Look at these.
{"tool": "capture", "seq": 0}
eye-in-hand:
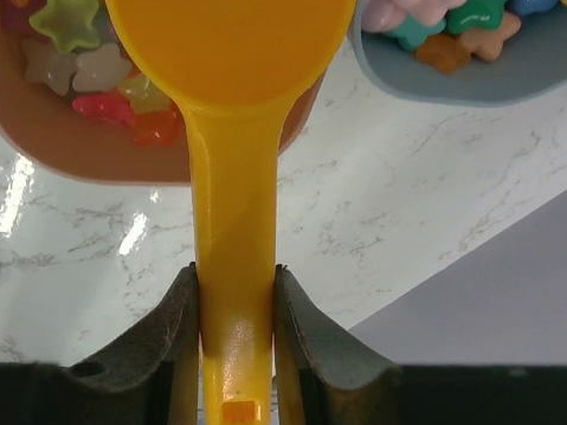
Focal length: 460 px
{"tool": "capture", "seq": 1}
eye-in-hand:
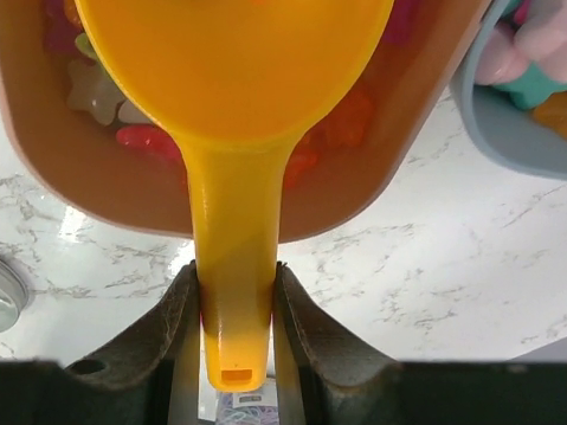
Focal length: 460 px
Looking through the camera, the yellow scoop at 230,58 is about 8.0 centimeters away.
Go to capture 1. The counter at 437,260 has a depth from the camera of 23.9 centimeters.
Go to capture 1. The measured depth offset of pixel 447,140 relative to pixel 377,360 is 10.1 centimeters.
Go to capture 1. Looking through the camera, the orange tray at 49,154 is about 12.4 centimeters away.
